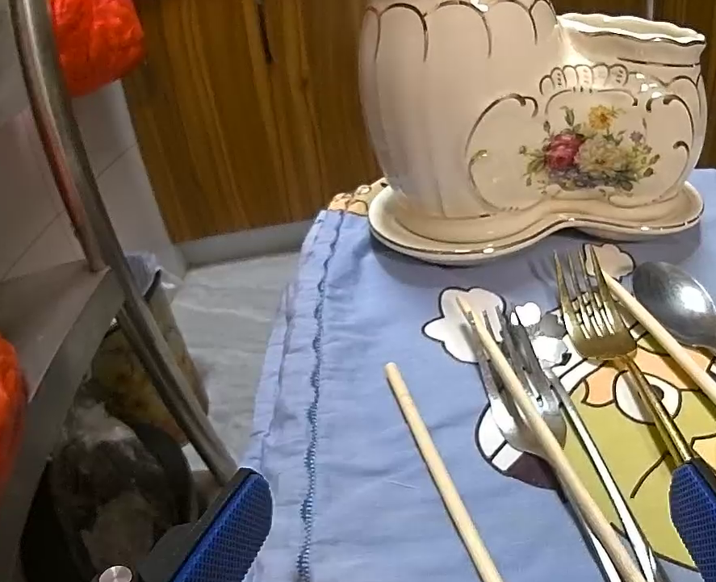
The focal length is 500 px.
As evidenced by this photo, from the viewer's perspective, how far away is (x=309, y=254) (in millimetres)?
268

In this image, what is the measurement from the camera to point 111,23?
723 mm

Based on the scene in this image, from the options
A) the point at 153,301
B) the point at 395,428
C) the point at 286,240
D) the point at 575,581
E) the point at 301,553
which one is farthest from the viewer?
the point at 286,240

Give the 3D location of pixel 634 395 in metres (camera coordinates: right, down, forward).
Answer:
(0.103, 0.039, 0.164)

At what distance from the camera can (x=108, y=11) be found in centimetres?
71.4

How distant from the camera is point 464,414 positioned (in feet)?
0.57

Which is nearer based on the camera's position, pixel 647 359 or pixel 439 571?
pixel 439 571

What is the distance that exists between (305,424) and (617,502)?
0.367ft

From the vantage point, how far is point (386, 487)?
0.15 meters

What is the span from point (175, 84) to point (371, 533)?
3.683ft

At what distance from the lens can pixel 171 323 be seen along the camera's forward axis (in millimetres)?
801

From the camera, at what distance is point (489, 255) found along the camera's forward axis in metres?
0.22

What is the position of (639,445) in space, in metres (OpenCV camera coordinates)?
(0.096, 0.054, 0.146)

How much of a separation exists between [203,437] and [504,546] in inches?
20.45

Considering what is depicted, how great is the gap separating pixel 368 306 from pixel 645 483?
0.14 m

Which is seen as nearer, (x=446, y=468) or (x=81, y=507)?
(x=446, y=468)

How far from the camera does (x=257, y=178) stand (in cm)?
116.7
